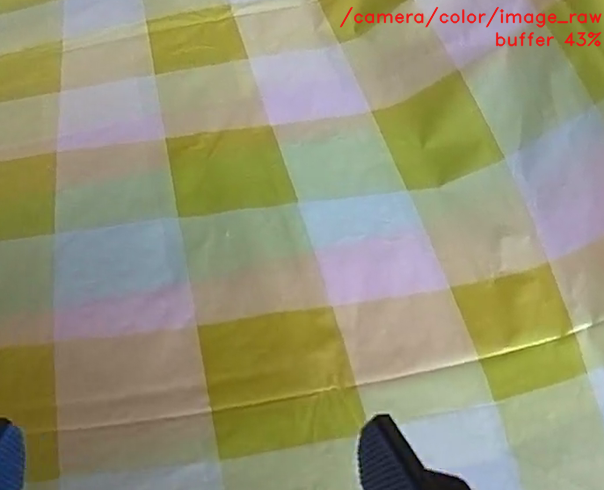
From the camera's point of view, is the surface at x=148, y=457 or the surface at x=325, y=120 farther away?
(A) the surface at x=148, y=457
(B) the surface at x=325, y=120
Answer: B
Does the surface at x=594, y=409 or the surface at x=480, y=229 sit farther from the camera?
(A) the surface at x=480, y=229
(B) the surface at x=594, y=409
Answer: A
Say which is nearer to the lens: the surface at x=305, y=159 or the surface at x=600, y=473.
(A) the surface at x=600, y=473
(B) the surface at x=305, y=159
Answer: A
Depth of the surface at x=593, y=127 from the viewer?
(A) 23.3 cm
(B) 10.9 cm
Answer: A
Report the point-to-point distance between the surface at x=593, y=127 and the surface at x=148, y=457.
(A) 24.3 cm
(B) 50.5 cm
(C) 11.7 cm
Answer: A
